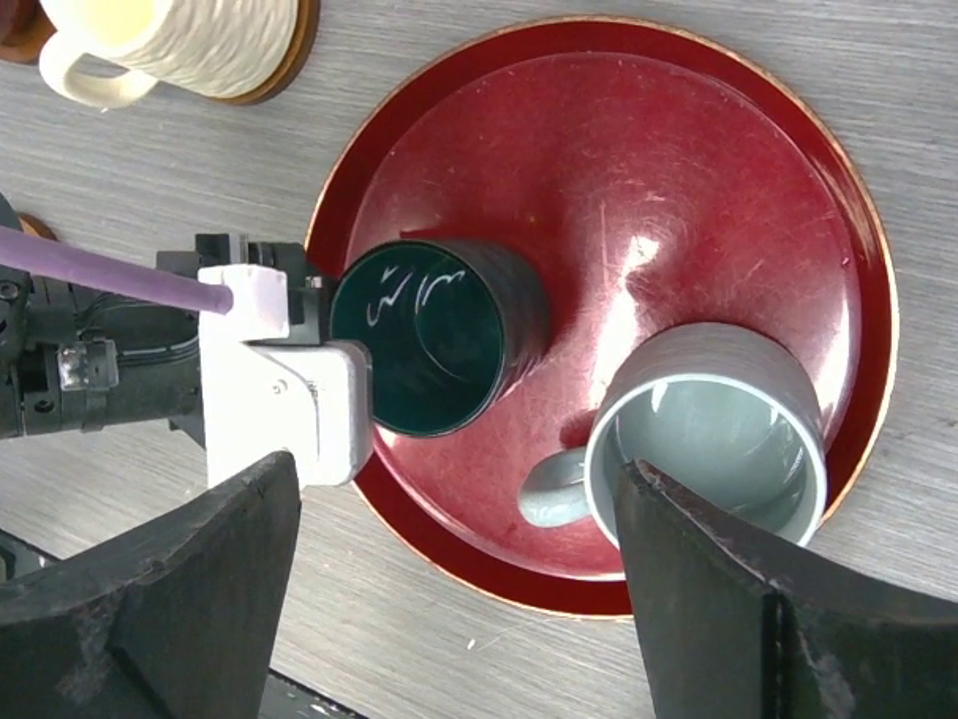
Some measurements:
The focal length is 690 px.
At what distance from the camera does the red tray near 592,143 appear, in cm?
About 33.7 centimeters.
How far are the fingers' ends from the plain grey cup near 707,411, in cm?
21.7 centimeters.
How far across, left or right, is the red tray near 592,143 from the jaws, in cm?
For the red tray near 592,143: 6.4 centimeters right.
